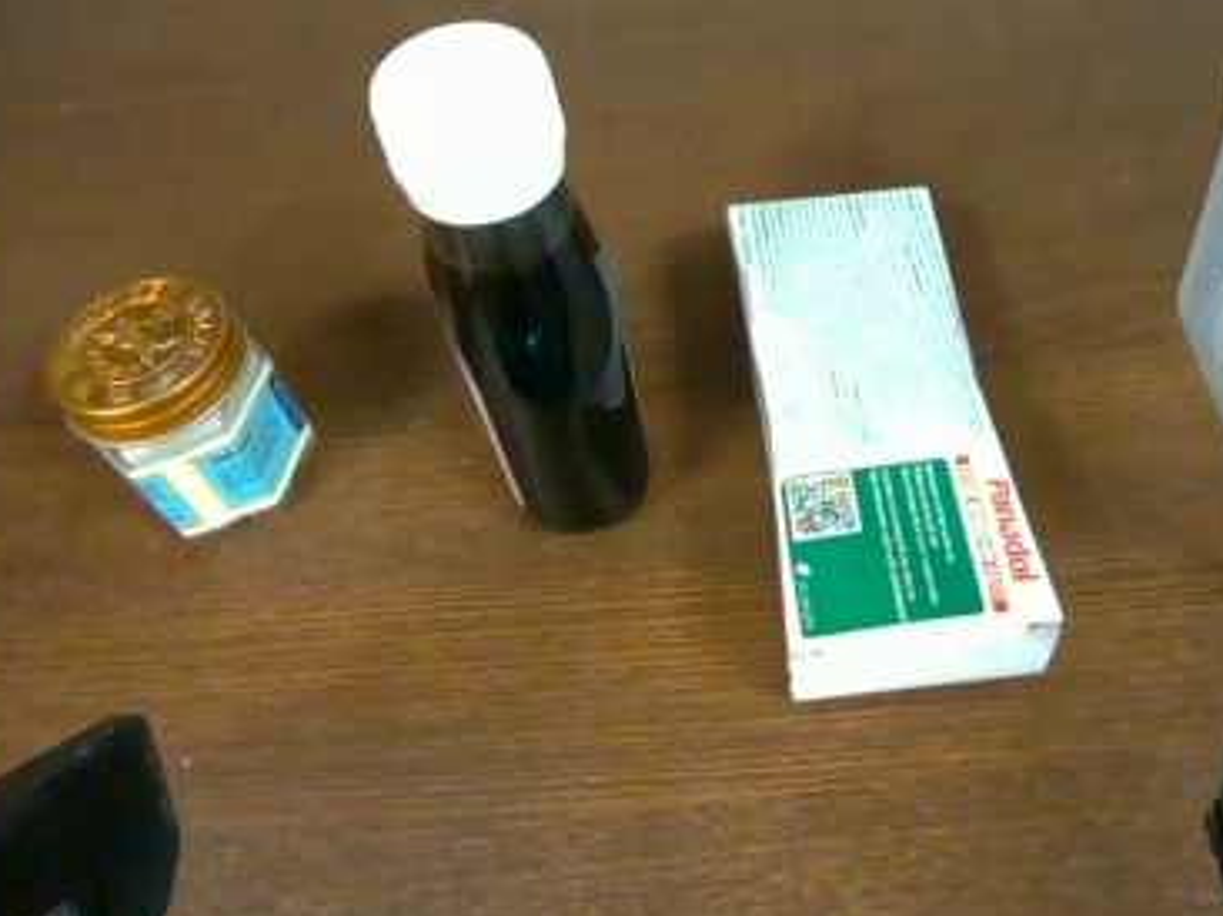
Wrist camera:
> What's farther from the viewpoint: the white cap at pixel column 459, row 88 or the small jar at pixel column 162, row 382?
the small jar
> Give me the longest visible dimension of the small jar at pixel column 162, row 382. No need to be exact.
60 millimeters
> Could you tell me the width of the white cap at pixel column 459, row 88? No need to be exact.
28 millimeters
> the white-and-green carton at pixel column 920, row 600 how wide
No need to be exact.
45 millimeters
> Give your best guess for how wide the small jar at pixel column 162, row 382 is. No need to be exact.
38 millimeters
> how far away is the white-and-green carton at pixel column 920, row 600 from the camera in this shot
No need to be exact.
202 millimeters
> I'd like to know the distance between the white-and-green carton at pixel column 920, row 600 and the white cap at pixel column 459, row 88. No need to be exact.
121 millimeters
